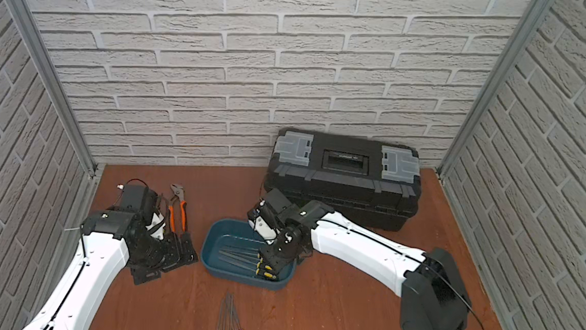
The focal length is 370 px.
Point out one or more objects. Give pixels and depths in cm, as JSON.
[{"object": "file nine yellow black handle", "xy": [256, 262], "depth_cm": 99.7}]
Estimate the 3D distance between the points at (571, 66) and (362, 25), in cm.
44.5
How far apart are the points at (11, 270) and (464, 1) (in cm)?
122.6
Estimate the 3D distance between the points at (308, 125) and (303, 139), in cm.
10.4
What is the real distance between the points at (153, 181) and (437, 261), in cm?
89.9
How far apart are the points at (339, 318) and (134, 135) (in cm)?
81.2
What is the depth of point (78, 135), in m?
1.145
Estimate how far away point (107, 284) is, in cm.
52.7
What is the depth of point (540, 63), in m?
0.870
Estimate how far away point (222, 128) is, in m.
1.149
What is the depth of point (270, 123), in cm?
114.1
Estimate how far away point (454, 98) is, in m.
1.065
